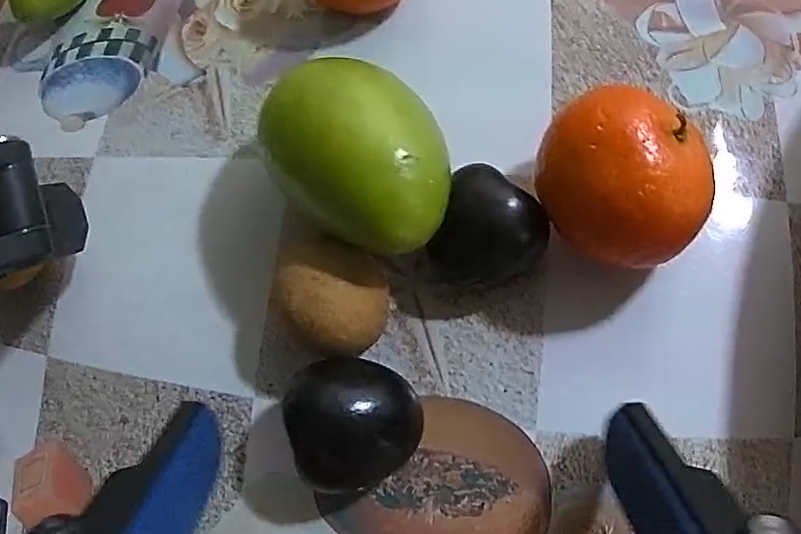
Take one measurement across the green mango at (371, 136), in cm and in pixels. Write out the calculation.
Actual size ≈ 3.3 cm
Endpoints: (309, 214), (411, 88)
Apparent size = √((411 − 309)² + (214 − 88)²) = 162 px
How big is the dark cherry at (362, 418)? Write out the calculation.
Actual size ≈ 2.7 cm
Endpoints: (289, 441), (417, 401)
Apparent size = √((417 − 289)² + (441 − 401)²) = 134 px
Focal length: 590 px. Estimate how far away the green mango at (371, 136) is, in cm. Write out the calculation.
Distance from the camera = focal length × actual size ÷ apparent size = 590 × 3.3 ÷ 162 = 12.0 cm
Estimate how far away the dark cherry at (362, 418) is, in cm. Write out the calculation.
Distance from the camera = focal length × actual size ÷ apparent size = 590 × 2.7 ÷ 134 = 11.9 cm
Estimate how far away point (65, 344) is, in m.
0.15
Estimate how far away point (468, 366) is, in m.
0.13
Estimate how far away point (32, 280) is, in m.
0.15
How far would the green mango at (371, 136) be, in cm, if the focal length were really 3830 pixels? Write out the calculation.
Distance from the camera = focal length × actual size ÷ apparent size = 3830 × 3.3 ÷ 162 = 78.0 cm
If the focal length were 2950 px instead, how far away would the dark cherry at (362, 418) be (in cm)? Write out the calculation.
Distance from the camera = focal length × actual size ÷ apparent size = 2950 × 2.7 ÷ 134 = 59.4 cm
